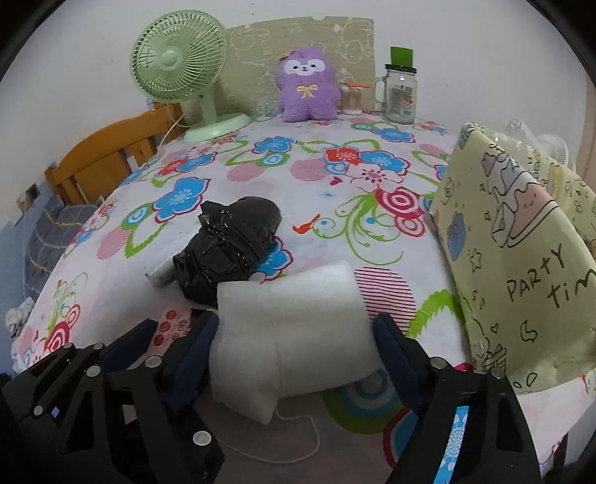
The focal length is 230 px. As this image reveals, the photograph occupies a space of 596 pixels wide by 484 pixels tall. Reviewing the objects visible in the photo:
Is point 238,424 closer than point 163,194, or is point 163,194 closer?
point 238,424

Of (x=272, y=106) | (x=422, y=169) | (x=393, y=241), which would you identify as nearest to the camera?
(x=393, y=241)

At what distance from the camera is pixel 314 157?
0.292 m

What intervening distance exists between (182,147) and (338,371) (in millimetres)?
526

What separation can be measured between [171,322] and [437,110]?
2.505 feet

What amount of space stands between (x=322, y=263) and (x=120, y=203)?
0.339 meters

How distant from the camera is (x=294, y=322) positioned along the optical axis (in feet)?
0.362

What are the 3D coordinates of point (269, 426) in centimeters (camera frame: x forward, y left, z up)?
(9.4, 1.4, -8.9)

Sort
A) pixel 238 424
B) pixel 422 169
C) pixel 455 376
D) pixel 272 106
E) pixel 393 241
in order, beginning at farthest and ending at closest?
pixel 272 106, pixel 422 169, pixel 393 241, pixel 238 424, pixel 455 376

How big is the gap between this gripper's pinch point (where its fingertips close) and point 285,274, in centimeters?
4.1

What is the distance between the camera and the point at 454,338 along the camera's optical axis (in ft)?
0.369

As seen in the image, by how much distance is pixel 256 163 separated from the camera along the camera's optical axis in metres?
0.300

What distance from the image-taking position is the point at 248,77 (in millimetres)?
475

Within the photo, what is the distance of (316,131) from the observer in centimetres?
38.0

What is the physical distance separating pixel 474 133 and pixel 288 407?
0.192 m

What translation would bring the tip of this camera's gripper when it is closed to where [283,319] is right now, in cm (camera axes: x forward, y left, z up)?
(-1.7, 0.7, 0.4)

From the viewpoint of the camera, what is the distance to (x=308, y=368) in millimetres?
97

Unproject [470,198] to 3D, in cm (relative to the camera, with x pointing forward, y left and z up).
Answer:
(10.9, -10.8, 3.5)

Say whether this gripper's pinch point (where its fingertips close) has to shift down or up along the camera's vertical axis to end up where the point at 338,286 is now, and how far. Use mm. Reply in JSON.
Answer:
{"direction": "up", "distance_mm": 20}

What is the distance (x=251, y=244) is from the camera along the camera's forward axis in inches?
5.86

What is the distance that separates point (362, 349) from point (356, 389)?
0.087 ft

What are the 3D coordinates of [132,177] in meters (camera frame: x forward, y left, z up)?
(0.365, 0.339, 0.161)

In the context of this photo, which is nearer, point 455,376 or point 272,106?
point 455,376

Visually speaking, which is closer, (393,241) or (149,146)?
(393,241)

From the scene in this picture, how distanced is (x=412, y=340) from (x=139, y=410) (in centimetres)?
10.4

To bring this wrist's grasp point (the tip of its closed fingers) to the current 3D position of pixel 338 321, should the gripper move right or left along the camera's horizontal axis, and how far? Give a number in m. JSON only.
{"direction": "right", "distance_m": 0.020}

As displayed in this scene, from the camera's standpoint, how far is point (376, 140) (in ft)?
1.097
